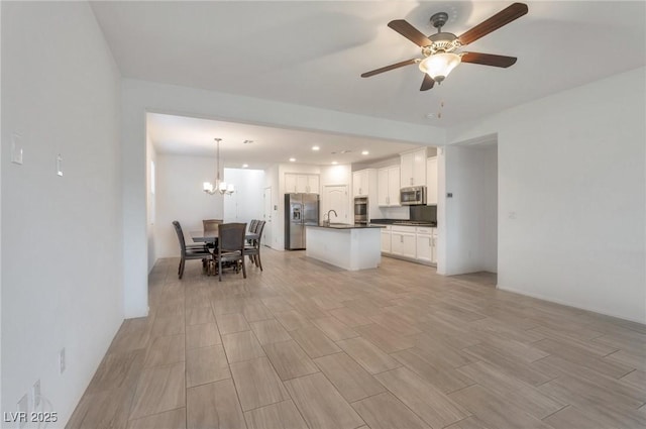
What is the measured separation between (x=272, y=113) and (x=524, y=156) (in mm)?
3661

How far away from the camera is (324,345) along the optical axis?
8.23 ft

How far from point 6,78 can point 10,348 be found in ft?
3.45

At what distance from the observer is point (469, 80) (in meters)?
3.21

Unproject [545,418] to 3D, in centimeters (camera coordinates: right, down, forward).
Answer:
(130, 119, 163)

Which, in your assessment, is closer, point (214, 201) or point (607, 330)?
point (607, 330)

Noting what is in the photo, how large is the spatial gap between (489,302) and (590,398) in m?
1.95

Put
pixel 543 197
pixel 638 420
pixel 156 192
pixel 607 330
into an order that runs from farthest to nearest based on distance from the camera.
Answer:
pixel 156 192, pixel 543 197, pixel 607 330, pixel 638 420

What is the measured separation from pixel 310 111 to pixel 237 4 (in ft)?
6.79

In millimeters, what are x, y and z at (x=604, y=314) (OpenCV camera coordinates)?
(3278, 1165, 3252)

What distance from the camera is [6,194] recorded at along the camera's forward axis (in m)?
1.08

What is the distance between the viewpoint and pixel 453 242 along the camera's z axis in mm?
5281

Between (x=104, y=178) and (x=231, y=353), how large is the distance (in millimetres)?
1873

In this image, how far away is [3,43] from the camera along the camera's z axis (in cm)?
107

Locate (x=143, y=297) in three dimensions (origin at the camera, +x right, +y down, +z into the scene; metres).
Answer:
(-2.04, 0.94, 3.18)

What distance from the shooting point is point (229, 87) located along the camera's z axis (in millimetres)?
3383

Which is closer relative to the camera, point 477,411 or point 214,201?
point 477,411

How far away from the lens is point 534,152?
3920 mm

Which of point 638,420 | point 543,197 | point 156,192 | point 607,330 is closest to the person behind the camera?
point 638,420

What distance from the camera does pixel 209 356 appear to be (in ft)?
7.64

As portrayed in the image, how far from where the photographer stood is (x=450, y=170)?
5250 millimetres

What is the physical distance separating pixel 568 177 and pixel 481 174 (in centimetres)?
206

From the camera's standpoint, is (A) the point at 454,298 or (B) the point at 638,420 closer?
(B) the point at 638,420
